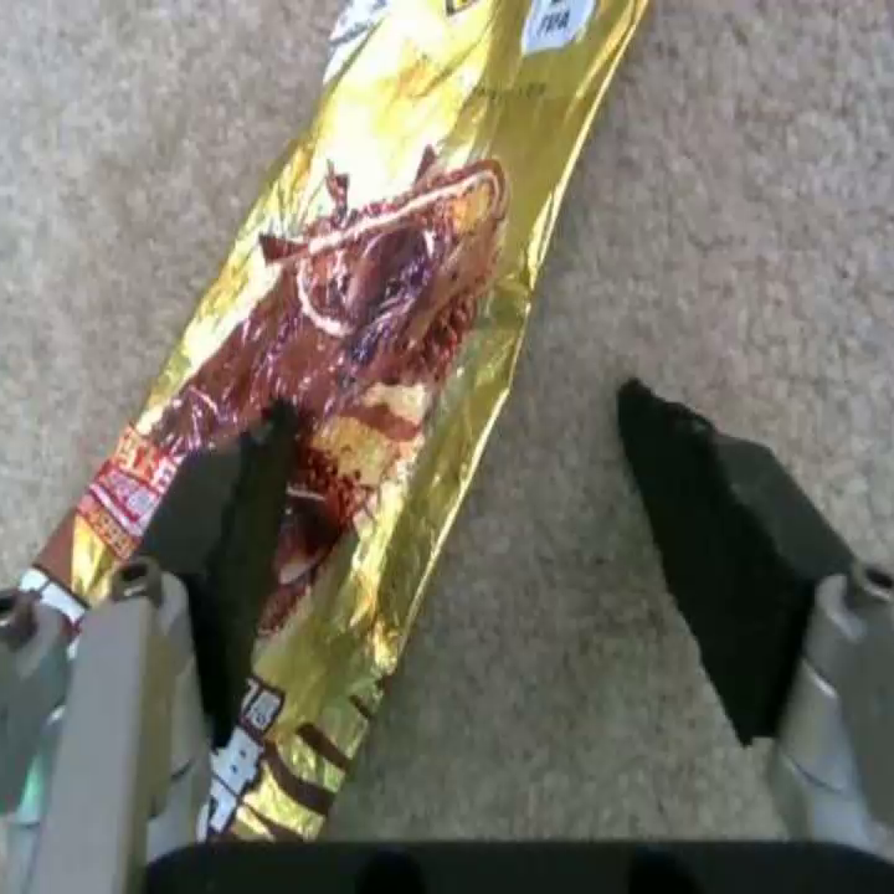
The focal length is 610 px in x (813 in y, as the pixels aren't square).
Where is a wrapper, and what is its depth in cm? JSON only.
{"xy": [366, 302], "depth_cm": 12.7}
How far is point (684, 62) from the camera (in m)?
0.124
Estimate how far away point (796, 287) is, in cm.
11.7
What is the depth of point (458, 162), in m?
0.127
